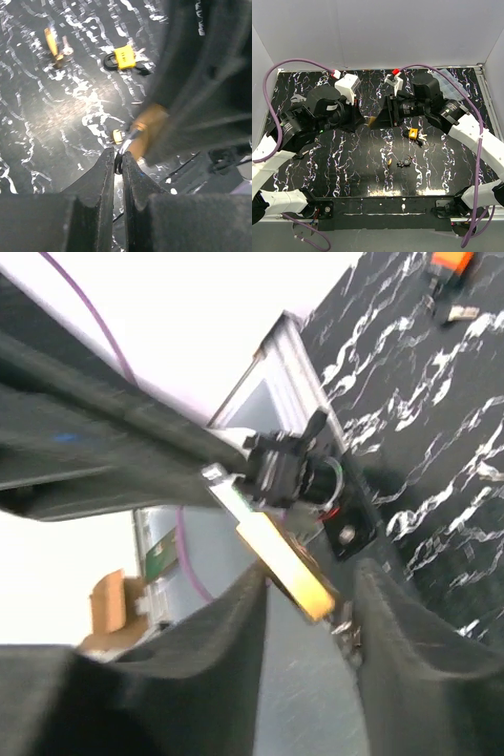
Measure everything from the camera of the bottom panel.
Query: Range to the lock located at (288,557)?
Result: 123 mm.
